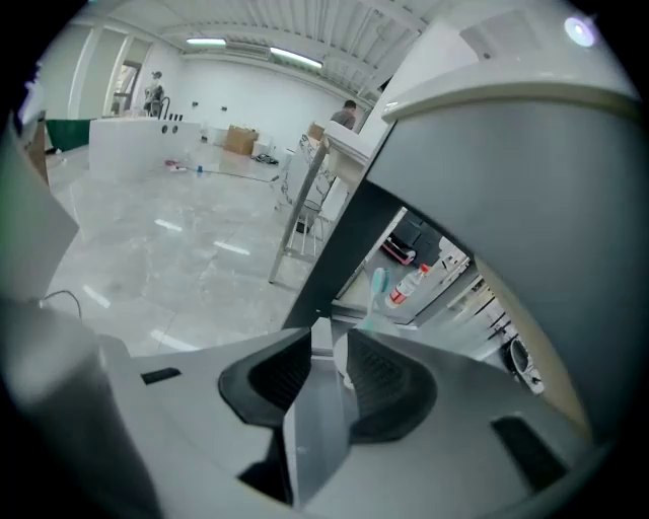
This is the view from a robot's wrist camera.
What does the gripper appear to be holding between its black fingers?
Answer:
a toothbrush
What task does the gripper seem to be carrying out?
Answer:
picking up or moving a toothbrush
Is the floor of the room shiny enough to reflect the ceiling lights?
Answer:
yes
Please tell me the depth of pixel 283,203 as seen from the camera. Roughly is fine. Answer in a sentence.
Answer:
It's about 154 cm away.
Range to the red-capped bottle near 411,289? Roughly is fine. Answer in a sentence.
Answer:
I'd say 54 cm.
